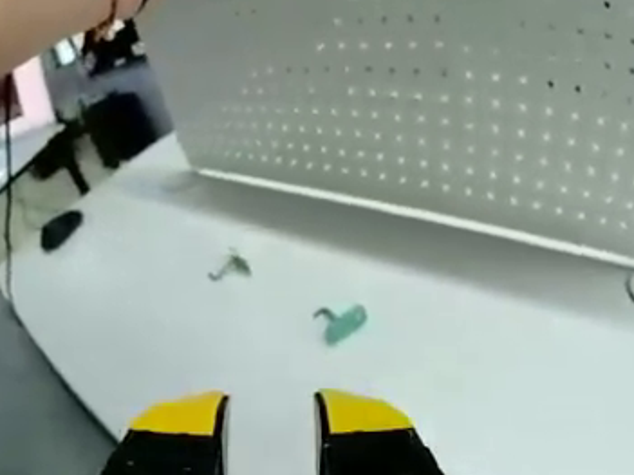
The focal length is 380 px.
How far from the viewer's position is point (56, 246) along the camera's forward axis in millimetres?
549

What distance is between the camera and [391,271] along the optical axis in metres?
0.394

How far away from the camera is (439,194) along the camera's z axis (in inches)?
16.25

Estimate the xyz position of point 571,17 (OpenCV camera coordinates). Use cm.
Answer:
(21.2, -16.9, 21.9)

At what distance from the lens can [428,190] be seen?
1.372ft

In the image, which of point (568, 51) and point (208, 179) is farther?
point (208, 179)

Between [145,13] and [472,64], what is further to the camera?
[145,13]

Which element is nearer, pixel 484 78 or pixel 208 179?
pixel 484 78

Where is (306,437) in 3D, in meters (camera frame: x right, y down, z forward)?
(-0.005, 0.157, 0.272)

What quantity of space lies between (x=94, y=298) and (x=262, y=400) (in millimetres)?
283

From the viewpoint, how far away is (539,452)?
219 millimetres

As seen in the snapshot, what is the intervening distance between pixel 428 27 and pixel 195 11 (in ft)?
0.972

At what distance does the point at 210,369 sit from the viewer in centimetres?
33.6

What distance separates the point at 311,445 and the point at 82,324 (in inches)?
12.67

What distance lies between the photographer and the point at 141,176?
691 mm

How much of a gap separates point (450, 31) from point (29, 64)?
0.933 metres

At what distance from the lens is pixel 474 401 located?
0.268 metres
